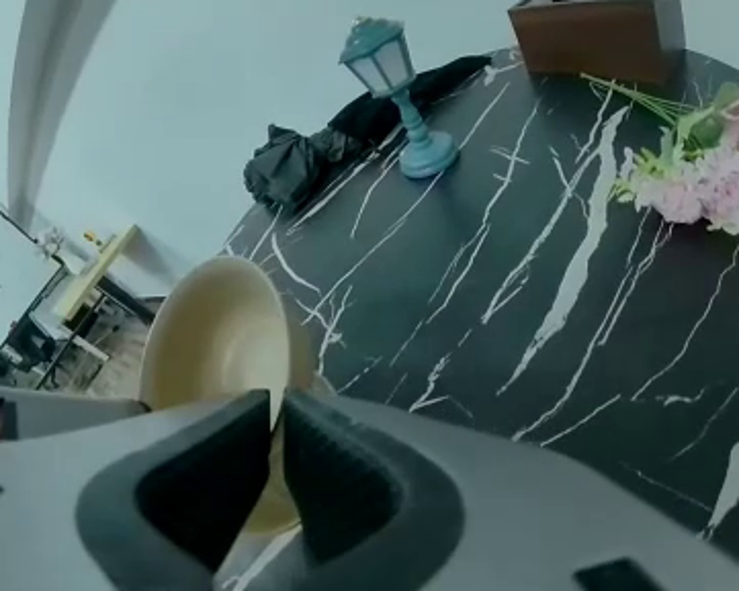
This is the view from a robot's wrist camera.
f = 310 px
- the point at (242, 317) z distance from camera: 6.5 inches
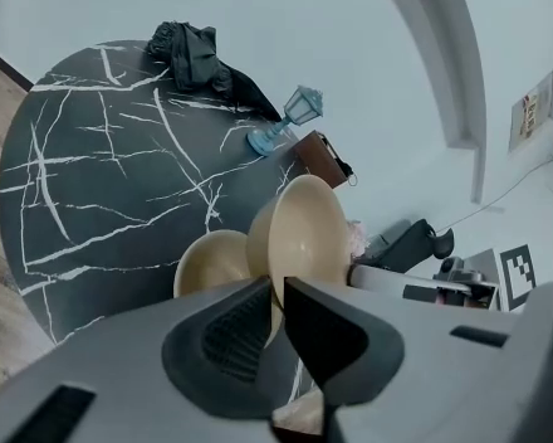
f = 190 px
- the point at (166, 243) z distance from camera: 7.3 inches
